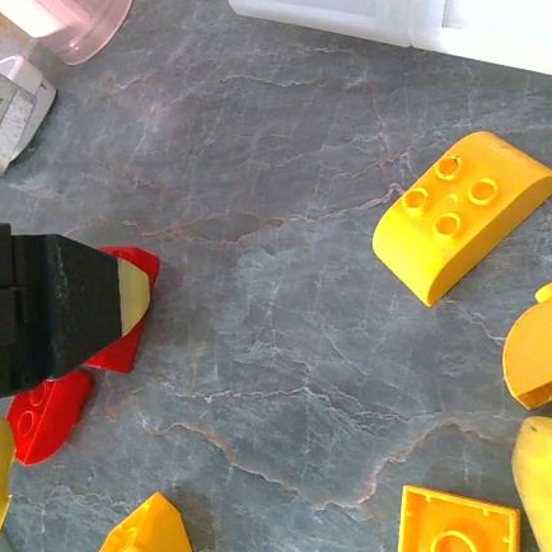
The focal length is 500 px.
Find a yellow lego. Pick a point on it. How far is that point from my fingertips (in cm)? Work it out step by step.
Where the fingertips would meet: at (265, 442), depth: about 9.3 cm
Yellow lego: at (485, 186), depth: about 16.7 cm
Ahead = object depth - fingertip depth = 16.7 - 9.3 = 7.4 cm
Right of the fingertips: about 7.4 cm
Down from the fingertips: about -5.8 cm
Total distance = sqrt(ahead^2 + right^2 + down^2) = sqrt(7.4^2 + 7.4^2 + (-5.8)^2) = 12.0 cm
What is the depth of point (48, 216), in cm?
35.8
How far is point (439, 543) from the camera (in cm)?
14.4
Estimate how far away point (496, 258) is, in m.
0.18
